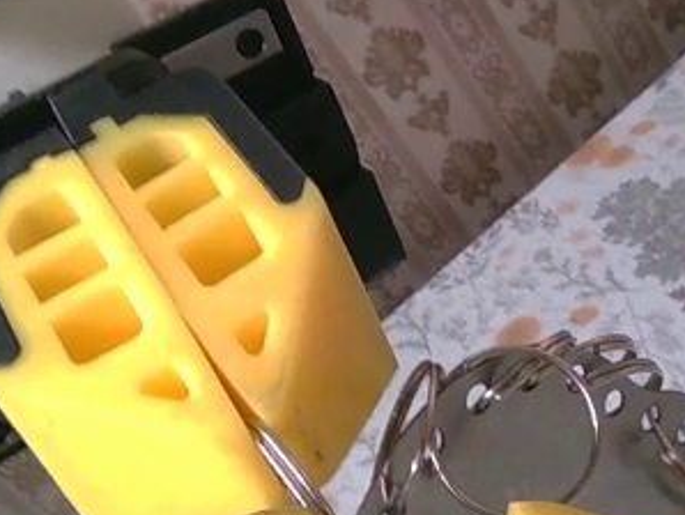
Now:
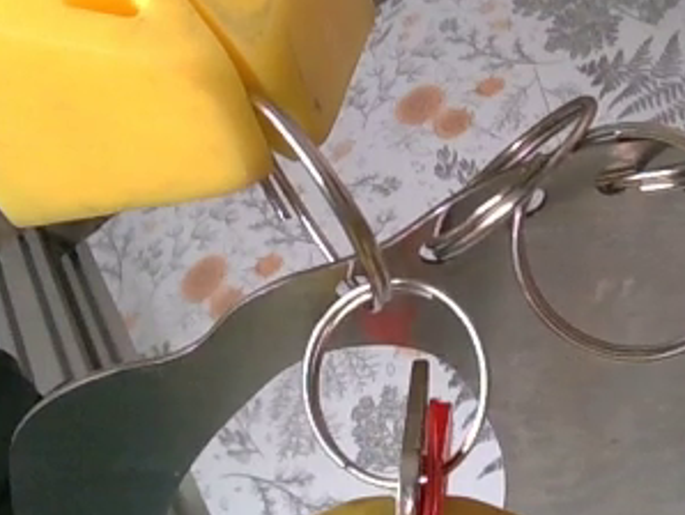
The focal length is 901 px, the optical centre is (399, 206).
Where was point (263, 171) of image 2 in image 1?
moved
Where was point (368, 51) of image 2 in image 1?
[466, 287]
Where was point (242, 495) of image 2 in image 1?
out of view
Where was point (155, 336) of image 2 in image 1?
out of view
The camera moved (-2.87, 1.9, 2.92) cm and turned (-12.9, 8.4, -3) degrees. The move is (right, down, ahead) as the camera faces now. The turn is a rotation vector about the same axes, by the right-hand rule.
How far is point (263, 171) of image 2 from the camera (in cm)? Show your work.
Match in image 1: it moved, so can't triangulate
Estimated depth ≈ 8.4 cm
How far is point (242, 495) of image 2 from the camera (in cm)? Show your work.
Match in image 1: out of view, so can't triangulate
Estimated depth ≈ 51.6 cm
